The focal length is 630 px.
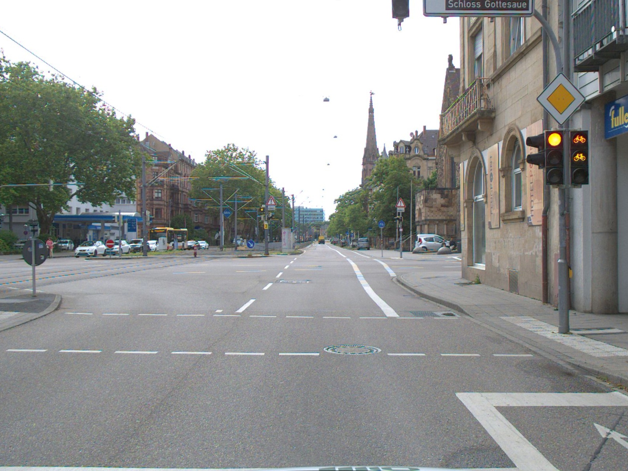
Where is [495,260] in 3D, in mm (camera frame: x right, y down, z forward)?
(5101, 658, 17618)

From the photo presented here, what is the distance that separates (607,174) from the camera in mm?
11922

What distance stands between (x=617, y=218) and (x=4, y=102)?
7115 cm

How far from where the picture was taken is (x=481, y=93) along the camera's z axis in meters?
17.4

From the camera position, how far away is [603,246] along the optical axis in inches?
471

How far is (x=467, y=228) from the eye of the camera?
21035 mm

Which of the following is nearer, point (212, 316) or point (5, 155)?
point (212, 316)

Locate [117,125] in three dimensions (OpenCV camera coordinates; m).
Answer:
(-23.26, -12.46, 75.80)

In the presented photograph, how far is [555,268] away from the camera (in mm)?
13059

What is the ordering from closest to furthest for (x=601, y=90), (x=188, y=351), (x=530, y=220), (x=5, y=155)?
1. (x=188, y=351)
2. (x=601, y=90)
3. (x=530, y=220)
4. (x=5, y=155)

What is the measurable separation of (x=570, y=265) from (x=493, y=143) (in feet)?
19.8

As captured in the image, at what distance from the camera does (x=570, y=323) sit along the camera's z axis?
10.9 m

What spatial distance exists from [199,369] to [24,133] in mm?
68274

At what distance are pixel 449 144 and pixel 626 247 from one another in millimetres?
11003

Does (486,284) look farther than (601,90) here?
Yes

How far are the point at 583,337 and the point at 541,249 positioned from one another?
4808 millimetres

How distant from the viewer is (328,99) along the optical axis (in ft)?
121

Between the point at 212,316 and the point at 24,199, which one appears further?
the point at 24,199

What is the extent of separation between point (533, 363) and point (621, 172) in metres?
6.24

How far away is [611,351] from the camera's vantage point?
26.8ft

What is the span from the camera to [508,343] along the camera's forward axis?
902 centimetres

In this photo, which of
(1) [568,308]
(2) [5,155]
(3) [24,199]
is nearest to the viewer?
(1) [568,308]

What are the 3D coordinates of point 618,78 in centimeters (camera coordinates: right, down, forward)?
(527, -259, 1079)
